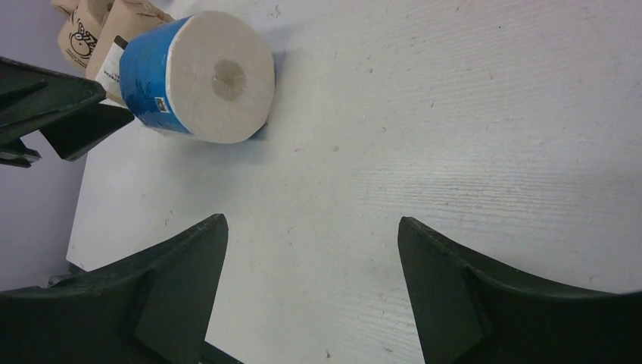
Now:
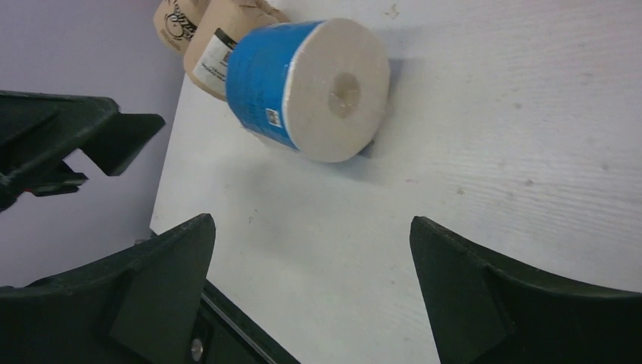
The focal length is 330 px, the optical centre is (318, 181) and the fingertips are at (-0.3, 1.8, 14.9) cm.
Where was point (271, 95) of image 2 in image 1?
[156, 84]
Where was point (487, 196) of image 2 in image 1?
[357, 148]
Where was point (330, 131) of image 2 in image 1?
[218, 113]
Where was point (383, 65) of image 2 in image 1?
[264, 54]
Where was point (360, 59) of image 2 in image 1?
[239, 47]
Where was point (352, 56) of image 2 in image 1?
[230, 44]
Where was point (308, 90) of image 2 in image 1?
[189, 75]
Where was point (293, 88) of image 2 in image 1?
[173, 74]
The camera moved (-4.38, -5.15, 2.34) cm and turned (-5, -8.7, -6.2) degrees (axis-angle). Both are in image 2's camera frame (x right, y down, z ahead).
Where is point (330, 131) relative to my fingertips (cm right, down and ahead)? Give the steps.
Match in image 1: (218, 113)
Lens distortion: small
Without the rotation = (218, 113) rotated by (5, 8.7, 6.2) degrees = (278, 77)
Shift in y = 77 − 131 = -54 px
Pixels from centre = 77 − 181 = -104 px
Depth = (focal length × move down − pixels from centre × move ahead) ÷ shift = (330 × (-5.15) − (-104) × 2.34) ÷ (-54) = (-1699.5 − (-243.36)) ÷ (-54) = -1456.14 ÷ (-54) = 27.0 cm
Right of the camera = (x − centre x) × depth ÷ focal length = (330 − 318) × 27.0 ÷ 330 = 1.0 cm
Down from the camera = (y − centre y) × depth ÷ focal length = (131 − 181) × 27.0 ÷ 330 = -4.1 cm
From the fingertips = (right, down, depth) − fingertips = (1.0, -4.1, 27.0) − (-0.3, 1.8, 14.9) = (1.3, -5.9, 12.1) cm
Between the fingers? no
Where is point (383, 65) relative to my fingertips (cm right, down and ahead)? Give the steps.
Match in image 1: (264, 54)
Lens distortion: small
Without the rotation = (264, 54) rotated by (5, 8.7, 6.2) degrees = (329, 19)
Shift in x = 329 − 383 = -54 px
Pixels from centre = 329 − 318 = 11 px
Depth = (focal length × move right − pixels from centre × move ahead) ÷ shift = (330 × (-4.38) − 11 × 2.34) ÷ (-54) = (-1445.4 − 25.74) ÷ (-54) = -1471.14 ÷ (-54) = 27.2 cm
Right of the camera = (x − centre x) × depth ÷ focal length = (383 − 318) × 27.2 ÷ 330 = 5.4 cm
Down from the camera = (y − centre y) × depth ÷ focal length = (65 − 181) × 27.2 ÷ 330 = -9.6 cm
From the fingertips = (right, down, depth) − fingertips = (5.4, -9.6, 27.2) − (-0.3, 1.8, 14.9) = (5.7, -11.4, 12.3) cm
Between the fingers? no
